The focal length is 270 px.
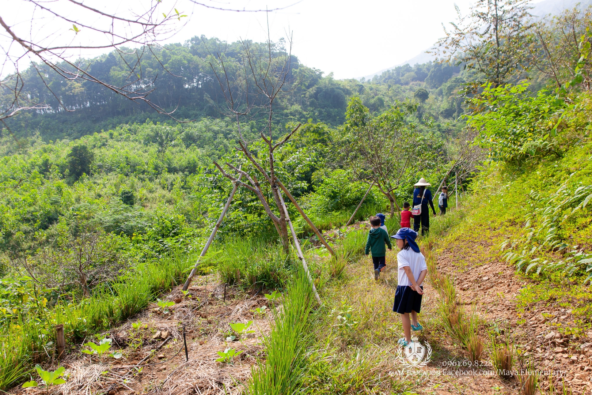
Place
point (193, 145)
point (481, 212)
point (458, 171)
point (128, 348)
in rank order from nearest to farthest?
point (128, 348) < point (481, 212) < point (458, 171) < point (193, 145)

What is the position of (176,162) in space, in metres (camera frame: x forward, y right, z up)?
(30.69, -13.42, 3.87)

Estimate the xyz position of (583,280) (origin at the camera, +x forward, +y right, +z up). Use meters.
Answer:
(2.83, 2.97, -0.86)

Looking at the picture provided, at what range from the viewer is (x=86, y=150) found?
94.7ft

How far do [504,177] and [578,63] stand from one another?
574 centimetres

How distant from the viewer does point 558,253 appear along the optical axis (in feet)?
11.1

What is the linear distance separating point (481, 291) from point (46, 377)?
4733 millimetres

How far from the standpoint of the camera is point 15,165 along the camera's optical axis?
26.9 m

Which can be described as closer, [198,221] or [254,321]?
[254,321]

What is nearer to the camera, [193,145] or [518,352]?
[518,352]

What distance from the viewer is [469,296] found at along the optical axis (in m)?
3.75

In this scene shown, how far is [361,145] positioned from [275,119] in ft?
91.2

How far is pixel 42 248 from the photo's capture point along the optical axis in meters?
13.9

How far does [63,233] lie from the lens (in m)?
14.2

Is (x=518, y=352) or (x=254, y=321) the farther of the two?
(x=254, y=321)

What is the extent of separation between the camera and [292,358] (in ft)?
7.54

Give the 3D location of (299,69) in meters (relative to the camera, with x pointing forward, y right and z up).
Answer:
(9.41, 0.12, 4.39)

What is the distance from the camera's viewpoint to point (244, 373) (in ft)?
7.71

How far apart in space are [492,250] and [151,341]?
500 cm

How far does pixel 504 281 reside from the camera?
12.0 ft

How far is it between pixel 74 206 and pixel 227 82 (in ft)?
66.3

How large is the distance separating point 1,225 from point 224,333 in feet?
74.9

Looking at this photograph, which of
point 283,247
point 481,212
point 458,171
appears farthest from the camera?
point 458,171
